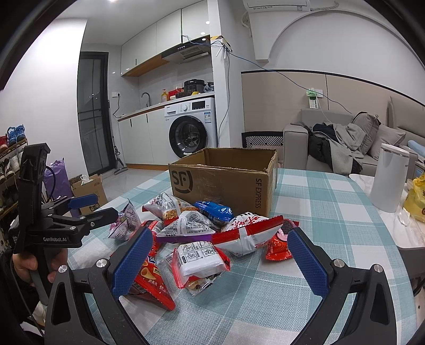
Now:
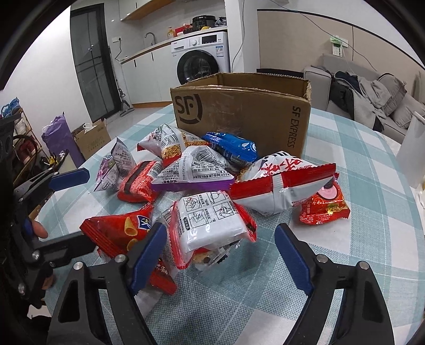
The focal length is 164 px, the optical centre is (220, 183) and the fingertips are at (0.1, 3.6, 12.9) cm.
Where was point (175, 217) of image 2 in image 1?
[175, 257]
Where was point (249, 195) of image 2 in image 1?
[224, 241]
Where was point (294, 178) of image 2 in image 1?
[254, 228]
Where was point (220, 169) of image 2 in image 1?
[205, 227]
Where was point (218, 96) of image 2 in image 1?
[204, 174]
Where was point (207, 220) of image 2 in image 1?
[198, 257]
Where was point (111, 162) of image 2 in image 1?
[122, 218]
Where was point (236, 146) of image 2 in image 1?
[217, 210]
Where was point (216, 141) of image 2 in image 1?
[203, 207]
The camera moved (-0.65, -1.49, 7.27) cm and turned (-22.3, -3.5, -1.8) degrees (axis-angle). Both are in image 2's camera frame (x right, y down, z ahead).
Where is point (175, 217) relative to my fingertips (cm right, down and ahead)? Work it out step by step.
Same point in image 1: (175, 257)
Lens distortion: too large to triangulate
Estimated depth ≈ 13.0 cm
Right of the camera ≈ -3.7 cm
Down from the camera ≈ 2.8 cm
Offset = (right, down, depth) − fingertips = (-3.7, 2.8, 13.0) − (0.1, 3.6, 12.9) = (-3.8, -0.8, 0.1) cm
Between the fingers? maybe
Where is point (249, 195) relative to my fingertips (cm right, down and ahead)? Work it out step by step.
Same point in image 1: (224, 241)
Lens distortion: too large to triangulate
Estimated depth ≈ 12.0 cm
Right of the camera = (x − centre x) × depth / focal length = (249 − 220) × 12.0 / 164 = 2.1 cm
Down from the camera = (y − centre y) × depth / focal length = (195 − 183) × 12.0 / 164 = 0.9 cm
Offset = (right, down, depth) − fingertips = (2.1, 0.9, 12.0) − (0.1, 3.6, 12.9) = (2.0, -2.7, -0.9) cm
Between the fingers? no
